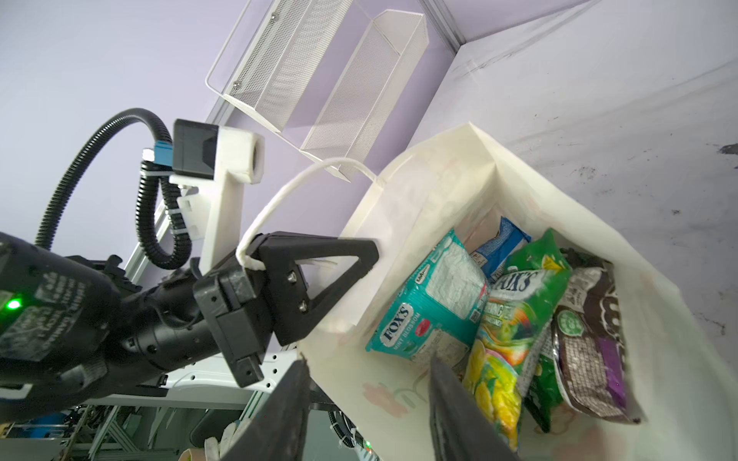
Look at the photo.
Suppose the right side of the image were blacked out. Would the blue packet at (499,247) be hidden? yes
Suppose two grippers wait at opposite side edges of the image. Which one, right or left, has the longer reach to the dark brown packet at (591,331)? left
